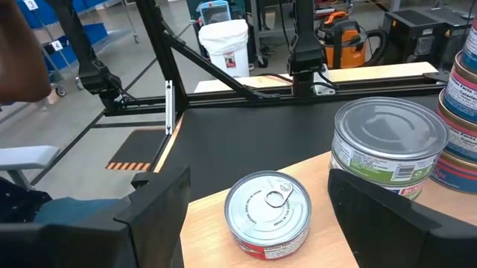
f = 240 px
To grasp the tin at pixel (x=460, y=88), the jaws have to slide right.
To grasp the blue-and-red-labelled can at pixel (x=455, y=173), the jaws have to slide right.
To be aimed dead at the tin at pixel (x=460, y=88), I should move in my camera view up.
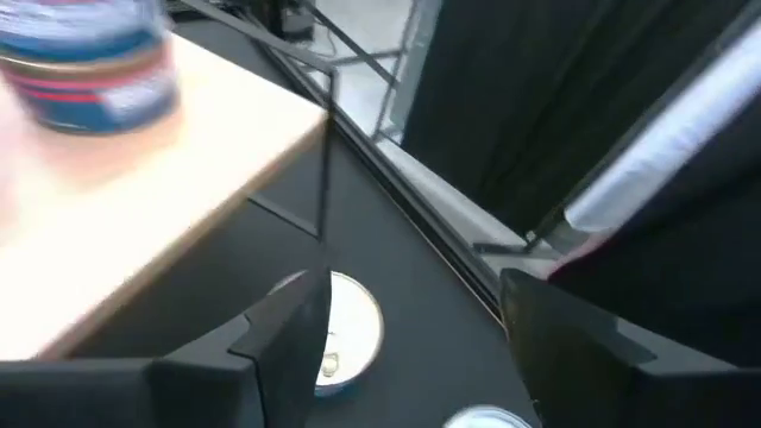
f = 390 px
To grasp the blue-and-red-labelled can at pixel (x=101, y=96), the jaws have to slide left.
To be aimed dead at the blue-and-red-labelled can at pixel (x=101, y=96), I should move in my camera view up.
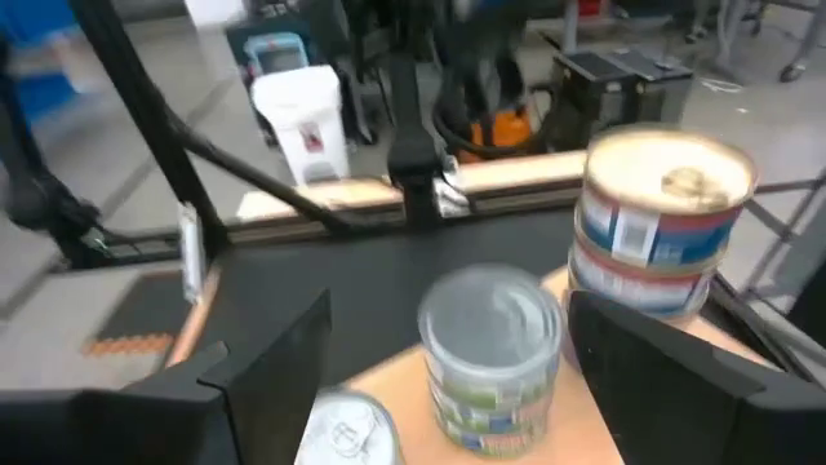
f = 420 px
To grasp the tin at pixel (x=666, y=295), the jaws have to slide right.
